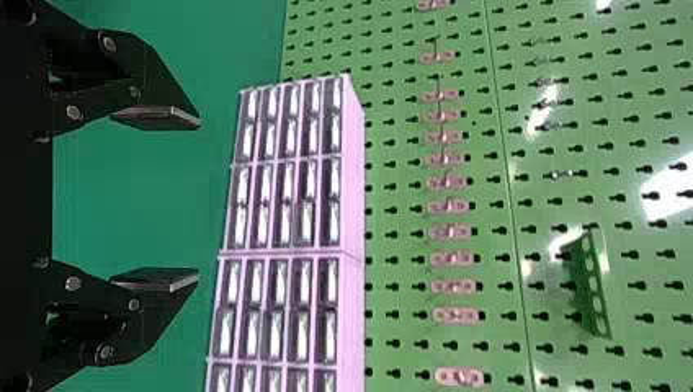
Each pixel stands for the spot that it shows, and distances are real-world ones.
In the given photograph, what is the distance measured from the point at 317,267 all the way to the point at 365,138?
1.106ft

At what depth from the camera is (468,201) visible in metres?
0.67

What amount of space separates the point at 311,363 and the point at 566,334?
16.16 inches

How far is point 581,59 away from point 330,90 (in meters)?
0.50

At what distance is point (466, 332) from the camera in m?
0.60

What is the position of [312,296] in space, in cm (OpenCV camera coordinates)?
(-5.3, 14.7, 53.2)

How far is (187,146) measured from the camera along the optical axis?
0.54 m

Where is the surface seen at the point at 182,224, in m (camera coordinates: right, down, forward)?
(-0.246, 0.038, 0.521)

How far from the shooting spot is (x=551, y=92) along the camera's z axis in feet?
2.27

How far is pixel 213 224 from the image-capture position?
59.2 centimetres

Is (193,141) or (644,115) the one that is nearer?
(193,141)

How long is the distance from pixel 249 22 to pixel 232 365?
669 millimetres

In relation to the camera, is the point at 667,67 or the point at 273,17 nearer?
the point at 667,67

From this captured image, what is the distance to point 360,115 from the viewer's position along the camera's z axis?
0.74m

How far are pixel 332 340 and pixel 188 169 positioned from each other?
0.34 m

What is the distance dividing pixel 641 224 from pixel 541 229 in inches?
6.04

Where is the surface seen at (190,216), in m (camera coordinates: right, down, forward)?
(-0.241, 0.026, 0.538)

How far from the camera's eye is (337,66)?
846mm

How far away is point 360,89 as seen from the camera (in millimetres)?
811

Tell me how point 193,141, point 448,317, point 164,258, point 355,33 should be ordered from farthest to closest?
point 355,33 → point 448,317 → point 193,141 → point 164,258

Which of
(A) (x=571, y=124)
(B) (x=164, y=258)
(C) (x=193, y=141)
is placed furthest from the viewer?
(A) (x=571, y=124)

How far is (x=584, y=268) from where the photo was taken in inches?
21.90

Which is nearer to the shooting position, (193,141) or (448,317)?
(193,141)
